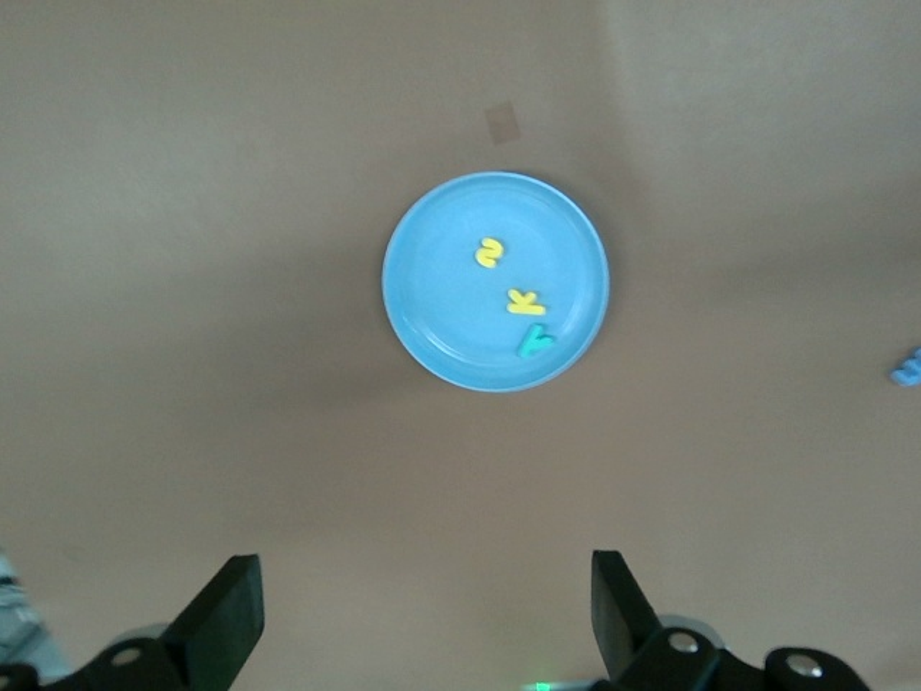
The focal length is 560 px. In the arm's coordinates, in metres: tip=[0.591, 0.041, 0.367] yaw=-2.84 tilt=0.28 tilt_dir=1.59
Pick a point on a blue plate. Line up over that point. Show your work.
Blue plate: at (497, 265)
Where the gripper would land: (484, 278)
Error right in the picture: about 0.011 m
Error up in the picture: about 0.011 m
Picture right, in the arm's axes = (cos(yaw), sin(yaw)) = (cos(-2.84), sin(-2.84)) = (-0.955, -0.297)
Picture up, in the arm's axes = (-sin(yaw), cos(yaw)) = (0.297, -0.955)
Move = error right * picture right + error up * picture up = 0.011 * (-0.955, -0.297) + 0.011 * (0.297, -0.955) = (-0.007, -0.014) m
Target = tip + move = (0.591, 0.041) + (-0.007, -0.014) = (0.584, 0.027) m
Distance to move = sqrt((-0.007)^2 + (-0.014)^2) = 0.016 m
Already lined up (within 0.02 m)? 0.016 < 0.02, so yes
